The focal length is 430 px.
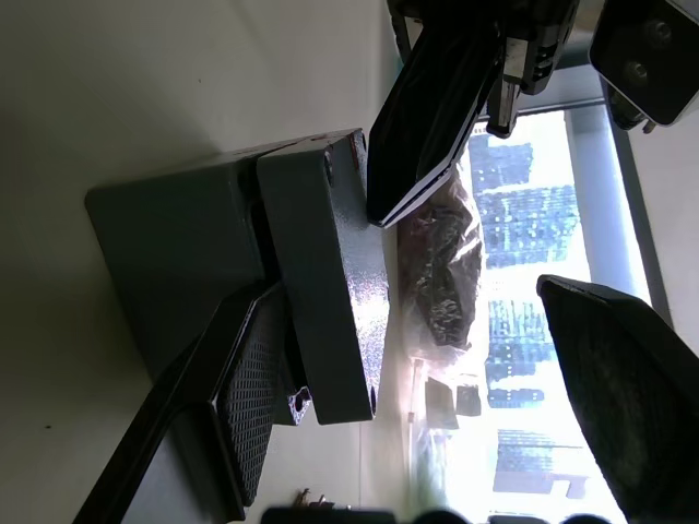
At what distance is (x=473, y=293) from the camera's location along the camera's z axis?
0.387 m

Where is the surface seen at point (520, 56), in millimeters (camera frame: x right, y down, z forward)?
(58, -68, 143)

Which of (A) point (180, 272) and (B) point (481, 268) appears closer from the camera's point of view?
(A) point (180, 272)

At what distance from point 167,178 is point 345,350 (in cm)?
5.8

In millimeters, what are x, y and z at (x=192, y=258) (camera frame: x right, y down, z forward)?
(-36, 0, 99)

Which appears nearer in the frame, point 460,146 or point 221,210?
point 221,210

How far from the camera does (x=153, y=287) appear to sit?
0.102 metres

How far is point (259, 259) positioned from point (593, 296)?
70 mm

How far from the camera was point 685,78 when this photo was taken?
0.403 ft

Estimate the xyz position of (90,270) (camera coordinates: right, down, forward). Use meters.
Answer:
(-0.059, 0.003, 0.096)

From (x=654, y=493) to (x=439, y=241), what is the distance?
1.148 ft

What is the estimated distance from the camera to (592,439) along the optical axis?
0.080 meters

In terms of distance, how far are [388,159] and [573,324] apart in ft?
0.212

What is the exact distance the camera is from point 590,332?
0.264 ft

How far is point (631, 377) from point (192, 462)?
0.227 feet

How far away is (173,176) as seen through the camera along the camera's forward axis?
9.4 cm

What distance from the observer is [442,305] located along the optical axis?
0.398 m

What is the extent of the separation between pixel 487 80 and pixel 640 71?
0.050 m

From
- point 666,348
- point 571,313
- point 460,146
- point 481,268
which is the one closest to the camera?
point 666,348

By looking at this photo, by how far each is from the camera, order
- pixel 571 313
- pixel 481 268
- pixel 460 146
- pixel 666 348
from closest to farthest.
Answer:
pixel 666 348 → pixel 571 313 → pixel 460 146 → pixel 481 268

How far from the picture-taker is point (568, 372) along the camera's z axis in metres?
0.090

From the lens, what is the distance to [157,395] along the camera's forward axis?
0.063 m

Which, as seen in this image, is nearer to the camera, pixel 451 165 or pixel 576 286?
pixel 576 286
